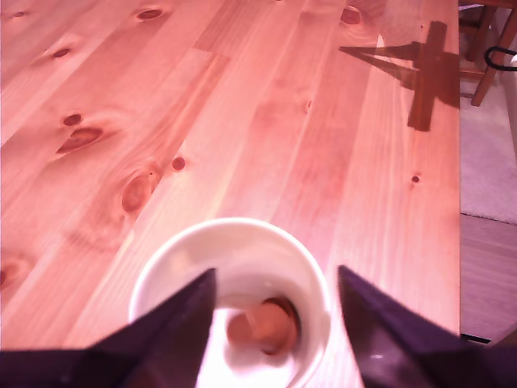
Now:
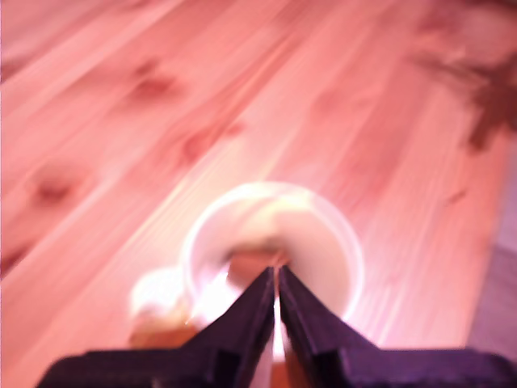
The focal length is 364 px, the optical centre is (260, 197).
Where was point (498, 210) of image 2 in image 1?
[457, 185]
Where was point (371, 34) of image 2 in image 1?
[297, 35]
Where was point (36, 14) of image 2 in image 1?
out of view
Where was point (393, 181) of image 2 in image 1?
[348, 180]
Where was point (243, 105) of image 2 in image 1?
[181, 137]
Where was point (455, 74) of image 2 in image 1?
[386, 58]
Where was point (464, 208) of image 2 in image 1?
[424, 190]
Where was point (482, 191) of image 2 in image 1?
[437, 169]
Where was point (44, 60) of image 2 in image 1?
out of view
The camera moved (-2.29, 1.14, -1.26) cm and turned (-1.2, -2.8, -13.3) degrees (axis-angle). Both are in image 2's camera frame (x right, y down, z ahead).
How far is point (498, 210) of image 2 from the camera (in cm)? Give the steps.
Same point in image 1: (457, 185)
Lens distortion: small
Corrected for the turn = (457, 185) rotated by (1.2, 2.8, 13.3) degrees = (479, 226)
Shift in x = 479 − 498 = -19 px
Pixels from centre = 479 − 260 = 219 px
Depth = (focal length × move right − pixels from centre × move ahead) ÷ shift = (364 × (-2.29) − 219 × (-1.26)) ÷ (-19) = (-833.56 − (-275.94)) ÷ (-19) = -557.62 ÷ (-19) = 29.3 cm
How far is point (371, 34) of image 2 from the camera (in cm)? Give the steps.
Same point in image 1: (297, 35)
Lens distortion: small
Corrected for the turn = (297, 35) rotated by (1.2, 2.8, 13.3) degrees = (353, 40)
Shift in x = 353 − 371 = -18 px
Pixels from centre = 353 − 260 = 93 px
Depth = (focal length × move right − pixels from centre × move ahead) ÷ shift = (364 × (-2.29) − 93 × (-1.26)) ÷ (-18) = (-833.56 − (-117.18)) ÷ (-18) = -716.38 ÷ (-18) = 39.8 cm
